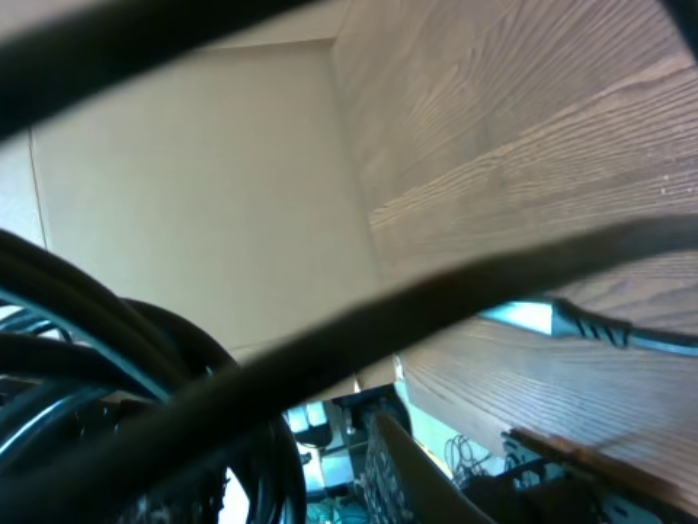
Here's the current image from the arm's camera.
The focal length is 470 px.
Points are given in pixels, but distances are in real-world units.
The point at (672, 499) and the point at (182, 226): distance?

Straight-line distance, the point at (672, 499) to the point at (182, 226): 0.877 m.

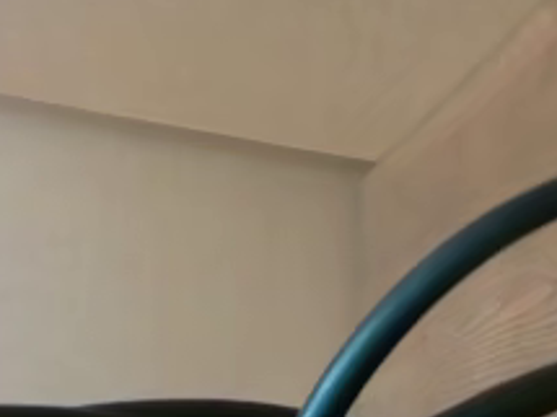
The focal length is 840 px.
The point at (255, 198) and the point at (454, 208): distance?

Straight-line distance, the point at (255, 198) to the point at (454, 208): 0.356 m.

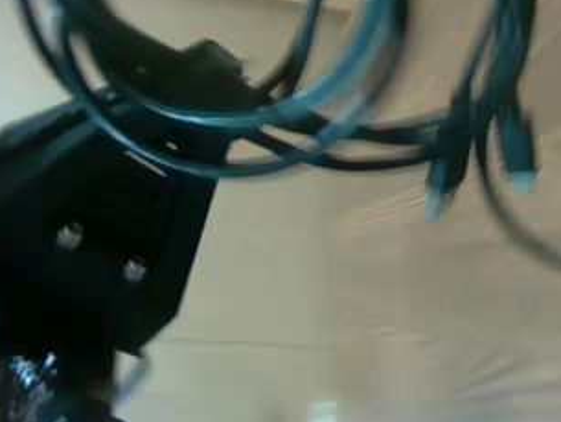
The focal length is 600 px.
The point at (269, 240) and the point at (541, 308): distance?

Straight-line distance, the point at (269, 240) to the point at (541, 308): 0.683 m.

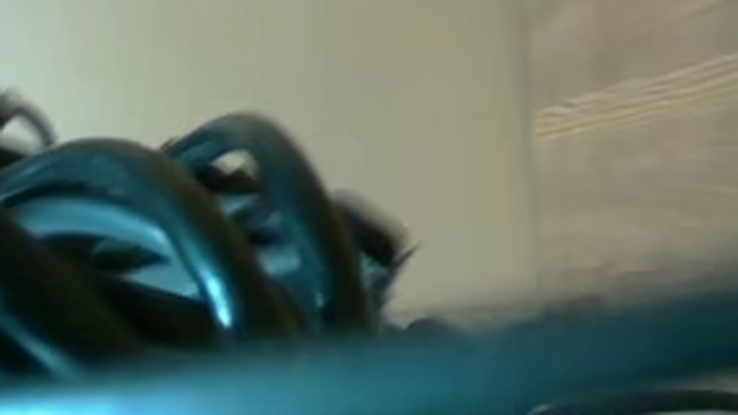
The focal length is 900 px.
The point at (631, 42) and the point at (31, 56): distance?

Straight-line distance, the point at (631, 42) to the point at (31, 56): 0.639 m.

